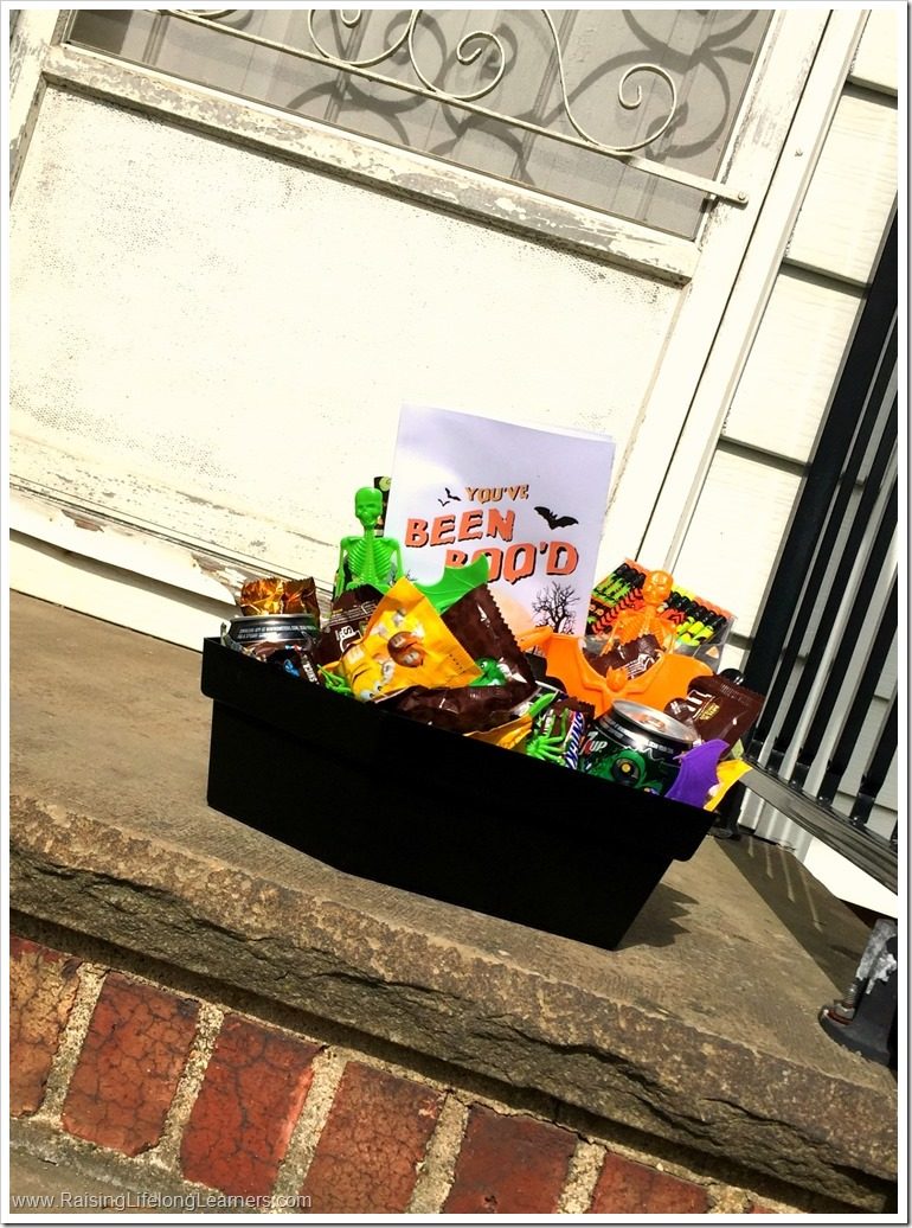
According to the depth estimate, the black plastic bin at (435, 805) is 101.5 centimetres from the camera.
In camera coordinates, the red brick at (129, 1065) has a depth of 102.8 centimetres.
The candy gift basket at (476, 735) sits 100.6 centimetres from the camera.
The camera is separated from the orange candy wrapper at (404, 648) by 99.9 centimetres.
